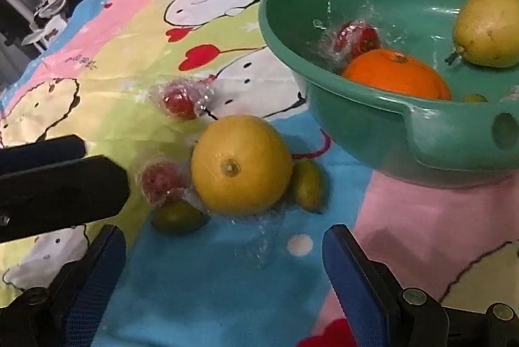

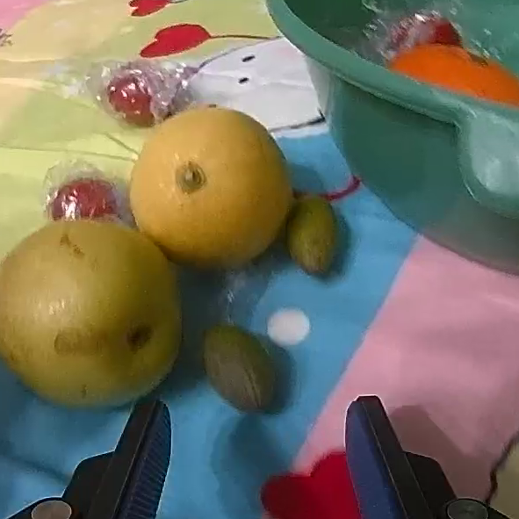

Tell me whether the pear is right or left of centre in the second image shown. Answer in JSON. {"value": "left"}
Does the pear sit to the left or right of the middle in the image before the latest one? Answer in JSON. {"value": "right"}
